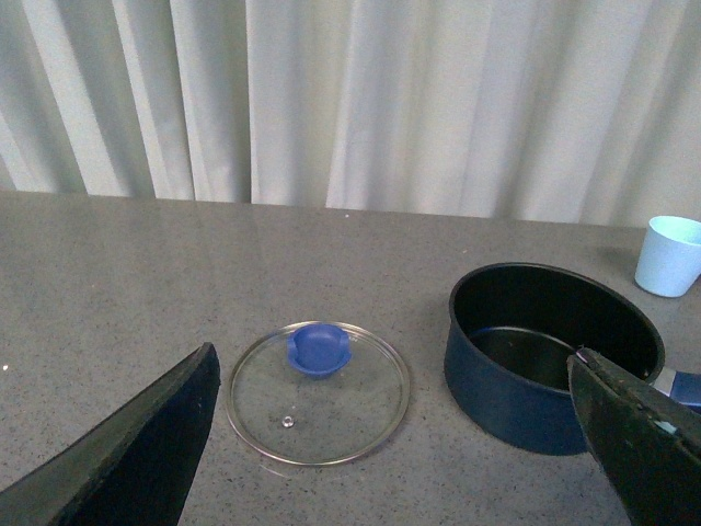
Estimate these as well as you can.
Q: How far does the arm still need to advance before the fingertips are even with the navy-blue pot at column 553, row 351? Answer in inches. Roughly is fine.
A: 11
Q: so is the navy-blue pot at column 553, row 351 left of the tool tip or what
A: no
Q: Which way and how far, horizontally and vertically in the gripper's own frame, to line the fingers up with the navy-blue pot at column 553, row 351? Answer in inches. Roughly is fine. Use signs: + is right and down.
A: (8, 9)
